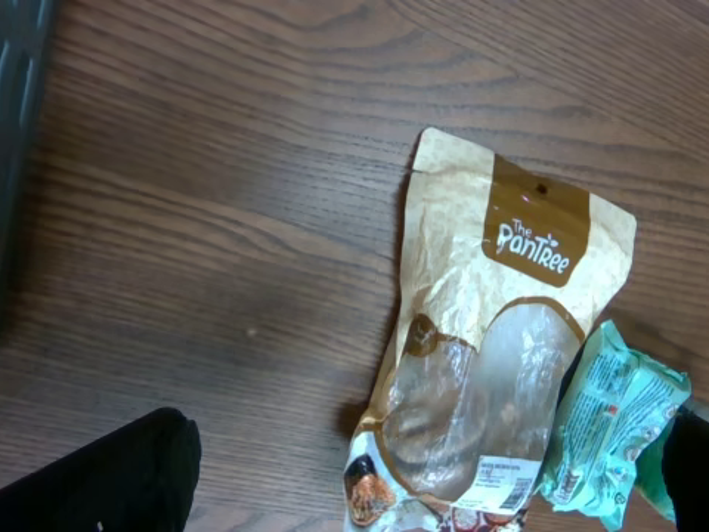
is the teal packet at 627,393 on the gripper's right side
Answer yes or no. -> Yes
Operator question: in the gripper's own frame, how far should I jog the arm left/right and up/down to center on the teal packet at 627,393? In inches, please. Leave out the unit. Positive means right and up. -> (5, -5)
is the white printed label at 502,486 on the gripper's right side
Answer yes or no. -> Yes
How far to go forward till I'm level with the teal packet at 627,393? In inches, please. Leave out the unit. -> 6
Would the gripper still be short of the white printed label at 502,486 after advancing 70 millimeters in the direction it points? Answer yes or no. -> Yes
